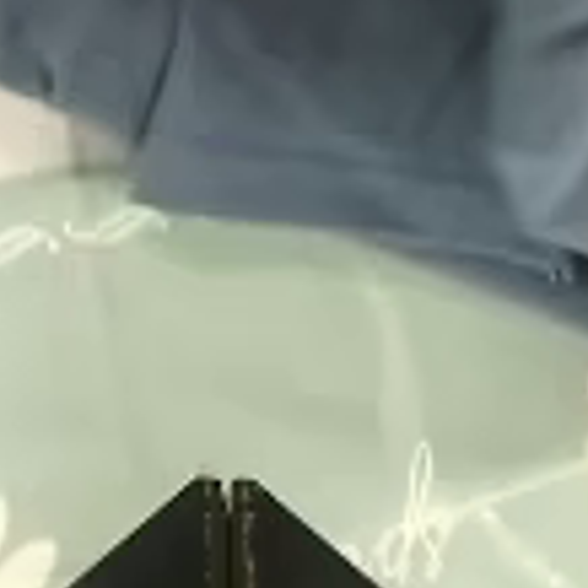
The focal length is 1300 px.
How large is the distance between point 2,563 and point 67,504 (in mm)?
24

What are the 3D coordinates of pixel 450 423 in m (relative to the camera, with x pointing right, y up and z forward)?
(0.051, -0.042, 0.426)

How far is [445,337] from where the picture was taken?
0.43 m

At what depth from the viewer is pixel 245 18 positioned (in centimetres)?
39.2

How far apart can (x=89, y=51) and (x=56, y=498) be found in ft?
0.41

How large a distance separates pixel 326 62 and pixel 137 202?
80mm

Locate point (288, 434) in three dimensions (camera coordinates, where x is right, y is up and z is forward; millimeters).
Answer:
(-2, -43, 394)

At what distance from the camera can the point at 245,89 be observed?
1.282 feet

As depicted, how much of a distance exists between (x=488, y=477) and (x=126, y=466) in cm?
13.1

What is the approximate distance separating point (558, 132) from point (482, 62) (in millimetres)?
39

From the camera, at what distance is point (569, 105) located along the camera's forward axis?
45.7cm

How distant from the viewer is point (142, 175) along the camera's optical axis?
1.221 feet

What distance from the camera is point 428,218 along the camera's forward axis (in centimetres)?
42.4

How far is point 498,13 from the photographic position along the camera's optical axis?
17.38 inches

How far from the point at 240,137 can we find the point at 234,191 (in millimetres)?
16

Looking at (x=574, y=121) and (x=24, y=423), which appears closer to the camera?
(x=24, y=423)

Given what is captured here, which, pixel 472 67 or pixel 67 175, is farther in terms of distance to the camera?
pixel 472 67

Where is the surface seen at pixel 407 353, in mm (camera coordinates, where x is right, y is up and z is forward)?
(36, -19, 418)

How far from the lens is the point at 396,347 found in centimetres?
41.6

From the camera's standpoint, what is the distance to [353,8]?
0.41 m

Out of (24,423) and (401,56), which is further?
(401,56)
